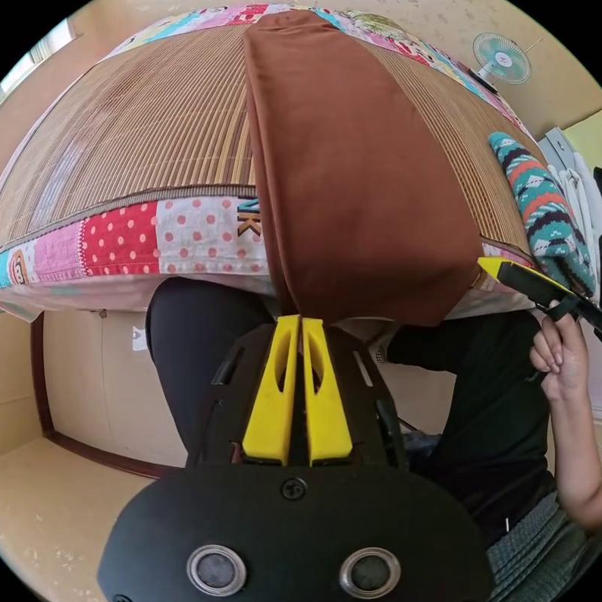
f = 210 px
pixel (274,164) vs pixel (244,276) nearer - Pixel (274,164).
depth of pixel (311,295) - 25.4 centimetres.
closest between pixel (344,302) and pixel (204,180) - Pixel (204,180).
pixel (208,319) z distance from camera - 22.4 centimetres.
distance between pixel (244,276) and pixel (487,278) - 38.7 centimetres.
